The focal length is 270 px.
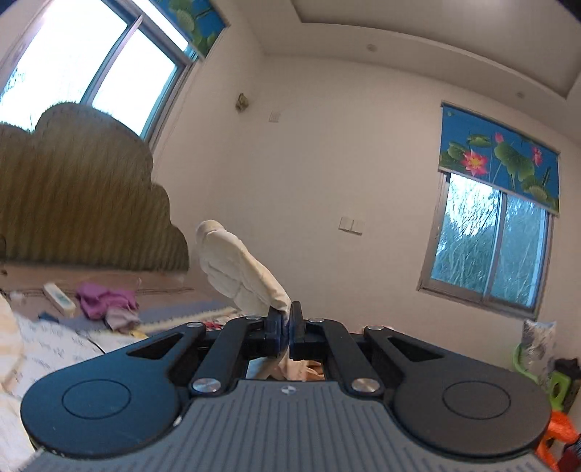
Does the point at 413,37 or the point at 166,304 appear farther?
the point at 413,37

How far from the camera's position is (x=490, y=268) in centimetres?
154.8

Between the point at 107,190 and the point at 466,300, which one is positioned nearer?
the point at 107,190

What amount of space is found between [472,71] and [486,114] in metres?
0.383

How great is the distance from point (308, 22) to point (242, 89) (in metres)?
0.838

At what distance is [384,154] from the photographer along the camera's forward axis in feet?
5.932

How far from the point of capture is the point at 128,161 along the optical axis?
1235 millimetres

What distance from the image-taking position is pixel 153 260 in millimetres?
1619

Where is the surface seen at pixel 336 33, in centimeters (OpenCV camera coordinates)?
(40.9, -171.9, 169.0)

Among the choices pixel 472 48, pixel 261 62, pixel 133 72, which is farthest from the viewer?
pixel 261 62

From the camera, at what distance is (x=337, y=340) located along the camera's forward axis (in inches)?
3.24

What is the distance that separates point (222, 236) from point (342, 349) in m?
0.077

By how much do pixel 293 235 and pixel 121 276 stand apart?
1163mm

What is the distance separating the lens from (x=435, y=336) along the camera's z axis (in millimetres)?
1558

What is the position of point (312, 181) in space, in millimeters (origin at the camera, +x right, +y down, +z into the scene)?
(188, -451, 1916)

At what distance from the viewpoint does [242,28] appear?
1.724m

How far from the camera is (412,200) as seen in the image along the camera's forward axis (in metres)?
1.725

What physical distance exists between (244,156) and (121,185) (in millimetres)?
1078

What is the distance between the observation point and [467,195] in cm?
163.9

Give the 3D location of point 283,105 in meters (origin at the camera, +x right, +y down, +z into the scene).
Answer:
(-0.028, -1.160, 2.058)

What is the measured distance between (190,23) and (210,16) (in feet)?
0.779

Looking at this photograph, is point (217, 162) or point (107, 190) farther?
point (217, 162)

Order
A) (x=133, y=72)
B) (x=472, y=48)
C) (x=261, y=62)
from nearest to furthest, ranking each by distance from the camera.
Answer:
1. (x=133, y=72)
2. (x=472, y=48)
3. (x=261, y=62)
